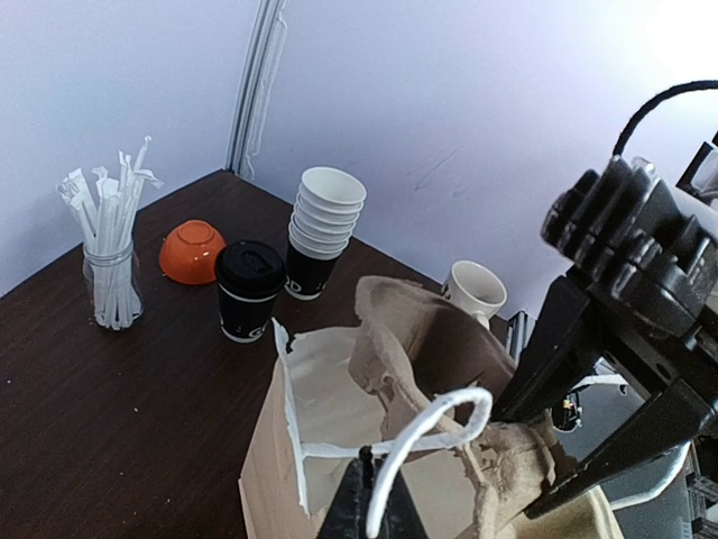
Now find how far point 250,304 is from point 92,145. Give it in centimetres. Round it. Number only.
36
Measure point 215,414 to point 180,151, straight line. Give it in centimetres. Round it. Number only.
51
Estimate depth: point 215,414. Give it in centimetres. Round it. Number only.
40
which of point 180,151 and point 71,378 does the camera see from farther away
point 180,151
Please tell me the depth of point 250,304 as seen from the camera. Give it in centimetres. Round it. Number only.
42
